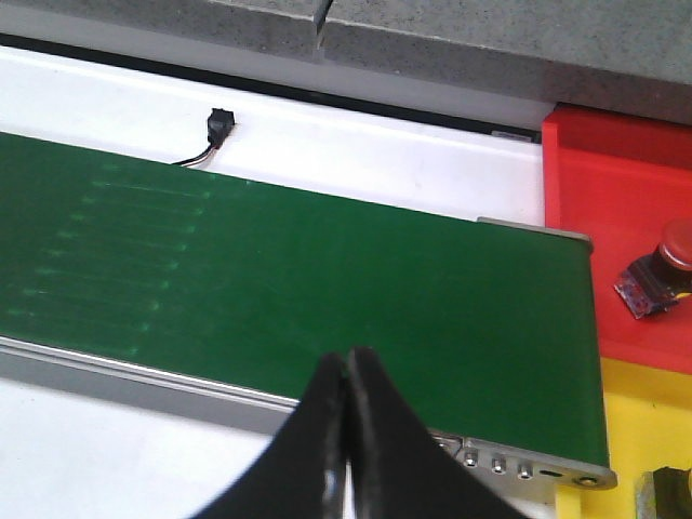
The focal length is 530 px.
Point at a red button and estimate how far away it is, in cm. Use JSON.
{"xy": [676, 245], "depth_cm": 35.5}
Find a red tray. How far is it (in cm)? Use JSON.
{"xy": [619, 170], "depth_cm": 50.2}
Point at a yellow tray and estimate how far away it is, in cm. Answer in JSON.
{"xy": [647, 399], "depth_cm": 36.6}
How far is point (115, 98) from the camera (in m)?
0.523
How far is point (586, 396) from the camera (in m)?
0.297
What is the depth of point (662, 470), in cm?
31.1
